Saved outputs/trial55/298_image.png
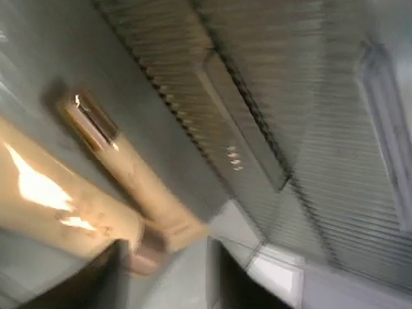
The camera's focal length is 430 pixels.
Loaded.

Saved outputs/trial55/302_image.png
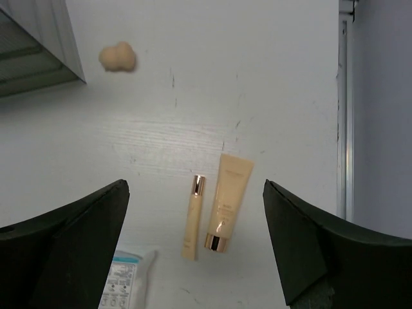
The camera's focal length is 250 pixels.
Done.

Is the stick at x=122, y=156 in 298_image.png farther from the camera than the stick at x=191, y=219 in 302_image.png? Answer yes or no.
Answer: No
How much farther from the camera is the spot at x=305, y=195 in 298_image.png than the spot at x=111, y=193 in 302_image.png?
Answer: 5.7 cm
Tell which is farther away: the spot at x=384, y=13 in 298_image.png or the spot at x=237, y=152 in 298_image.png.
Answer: The spot at x=237, y=152 in 298_image.png
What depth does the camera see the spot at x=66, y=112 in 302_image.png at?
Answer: 40.5 cm
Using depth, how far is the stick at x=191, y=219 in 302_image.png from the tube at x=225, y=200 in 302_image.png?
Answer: 6.1 cm
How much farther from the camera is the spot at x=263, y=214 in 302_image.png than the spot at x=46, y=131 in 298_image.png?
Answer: 18.4 cm
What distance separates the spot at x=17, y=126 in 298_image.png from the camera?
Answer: 20.2 cm
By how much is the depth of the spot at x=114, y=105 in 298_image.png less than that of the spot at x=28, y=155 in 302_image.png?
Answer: 15.9 cm
